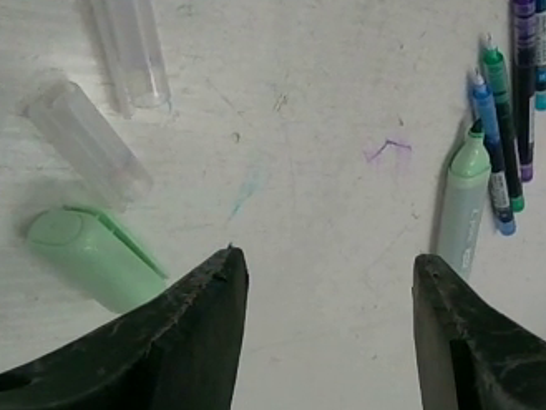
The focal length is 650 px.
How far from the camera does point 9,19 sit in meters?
0.16

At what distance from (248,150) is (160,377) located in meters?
0.14

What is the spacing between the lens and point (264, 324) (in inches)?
10.95

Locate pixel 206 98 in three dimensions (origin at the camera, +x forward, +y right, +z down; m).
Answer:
(0.208, -0.020, -0.033)

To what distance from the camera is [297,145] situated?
0.786ft

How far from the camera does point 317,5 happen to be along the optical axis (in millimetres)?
215

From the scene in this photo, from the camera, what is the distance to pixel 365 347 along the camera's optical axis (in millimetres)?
337

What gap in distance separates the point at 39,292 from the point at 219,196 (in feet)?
0.21

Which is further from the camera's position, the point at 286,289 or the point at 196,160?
the point at 286,289

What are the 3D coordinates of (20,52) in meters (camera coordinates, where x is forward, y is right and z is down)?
(0.169, -0.062, -0.038)

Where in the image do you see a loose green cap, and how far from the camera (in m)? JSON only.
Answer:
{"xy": [93, 256], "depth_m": 0.184}

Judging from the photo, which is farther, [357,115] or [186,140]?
[357,115]

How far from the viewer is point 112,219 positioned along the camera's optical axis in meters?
0.19

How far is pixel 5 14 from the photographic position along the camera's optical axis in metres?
0.16

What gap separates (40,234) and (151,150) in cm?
4.1

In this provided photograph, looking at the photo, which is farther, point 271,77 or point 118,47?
point 271,77

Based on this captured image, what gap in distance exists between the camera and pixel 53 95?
17.7 centimetres
